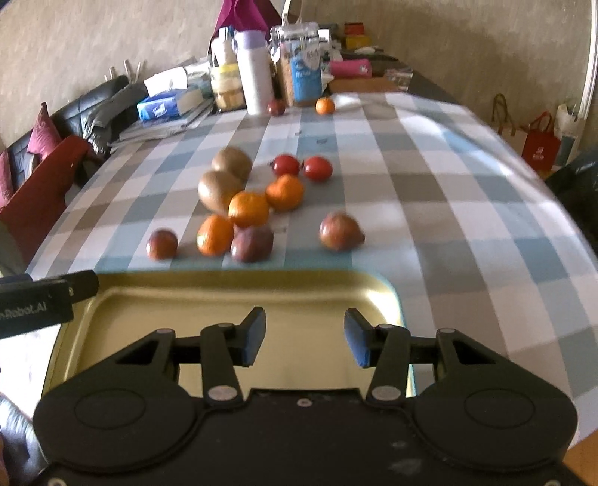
Prompt: Which direction, right or left from the camera's perspective, does the brown-red oval fruit at column 163, row 243 travel if someone pushes it directly toward the tomato at column 316, row 168?
Response: right

Prompt: Which half of the picture (left or right) would you mask so that the brown-red oval fruit at column 163, row 243 disappears?
Response: left

